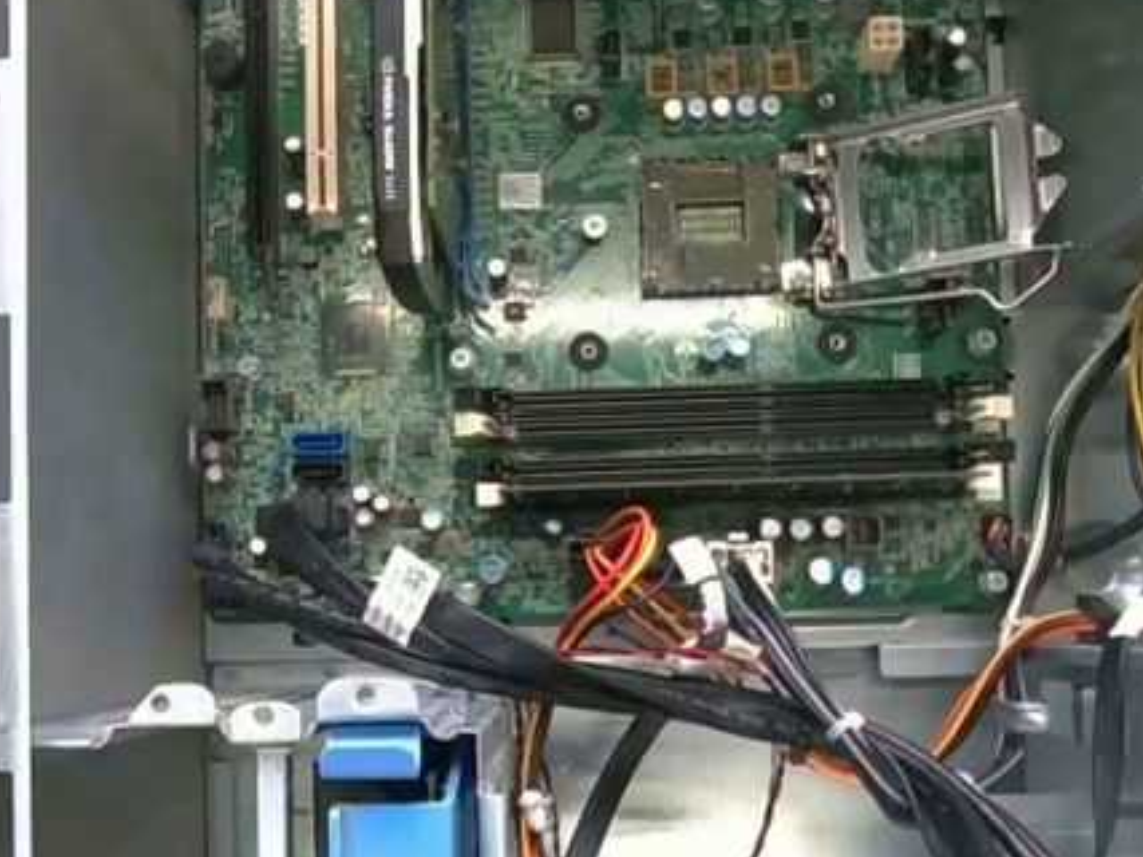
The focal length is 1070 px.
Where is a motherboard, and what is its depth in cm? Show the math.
Position in the image: (509, 212)
Edges: (204, 270), (930, 270)
Apparent size = 930 - 204 = 726 px
True size ≈ 21.8 cm
Distance = focal length * true size / apparent size = 1070 * 21.8 / 726 = 32.1 cm
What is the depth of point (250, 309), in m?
0.330
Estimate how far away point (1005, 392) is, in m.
0.300
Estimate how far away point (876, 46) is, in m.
0.311
